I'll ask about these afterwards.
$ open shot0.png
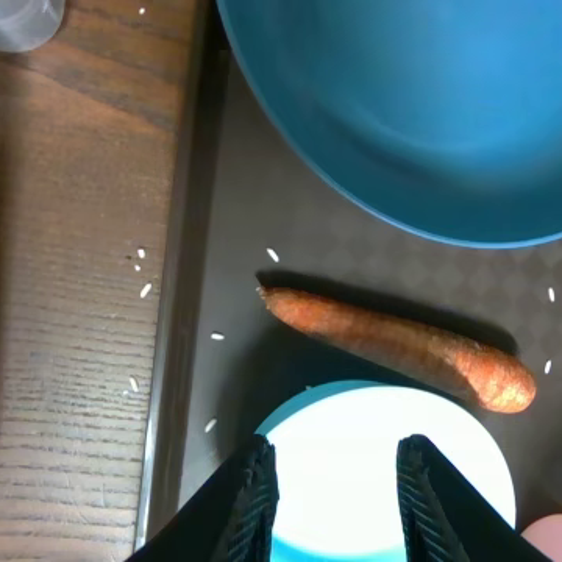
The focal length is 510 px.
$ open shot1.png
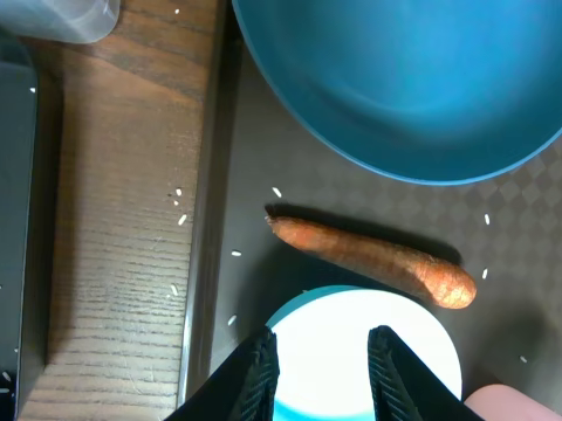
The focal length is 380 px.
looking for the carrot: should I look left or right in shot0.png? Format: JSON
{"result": "right"}
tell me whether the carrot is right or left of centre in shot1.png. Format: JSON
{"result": "right"}
